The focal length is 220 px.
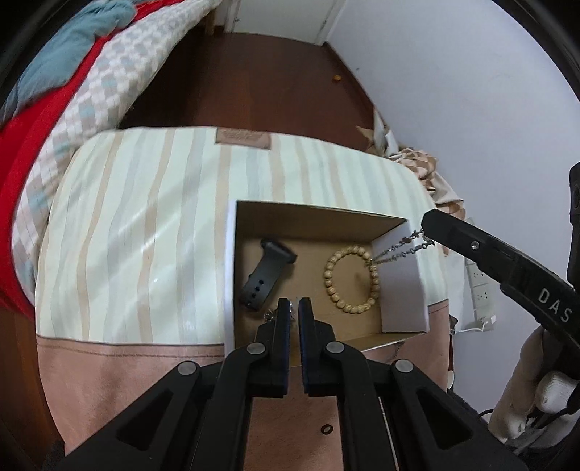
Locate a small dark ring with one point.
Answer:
[327, 429]

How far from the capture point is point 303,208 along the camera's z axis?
18.2 cm

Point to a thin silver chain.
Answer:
(398, 251)

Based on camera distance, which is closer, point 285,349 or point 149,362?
point 285,349

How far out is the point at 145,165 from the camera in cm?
21.6

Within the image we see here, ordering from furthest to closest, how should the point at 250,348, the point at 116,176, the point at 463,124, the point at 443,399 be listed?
the point at 463,124 → the point at 116,176 → the point at 250,348 → the point at 443,399

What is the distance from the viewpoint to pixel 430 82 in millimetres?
688

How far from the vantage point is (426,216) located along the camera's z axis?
122mm

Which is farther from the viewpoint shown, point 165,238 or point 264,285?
point 165,238

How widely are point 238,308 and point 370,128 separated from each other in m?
1.327

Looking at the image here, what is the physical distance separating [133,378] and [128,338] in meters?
0.041

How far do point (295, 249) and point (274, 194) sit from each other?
69 mm

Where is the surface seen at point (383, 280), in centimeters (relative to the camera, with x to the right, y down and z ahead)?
(11.0, 4.1, 24.9)

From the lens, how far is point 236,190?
0.794 feet

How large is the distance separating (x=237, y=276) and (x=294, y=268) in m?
0.060

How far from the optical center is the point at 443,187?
67.8 centimetres

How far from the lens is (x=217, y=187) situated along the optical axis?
0.772 feet

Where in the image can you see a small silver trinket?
[269,315]

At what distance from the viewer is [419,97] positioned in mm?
787

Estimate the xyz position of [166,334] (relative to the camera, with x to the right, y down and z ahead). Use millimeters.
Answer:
(-118, 84, 174)
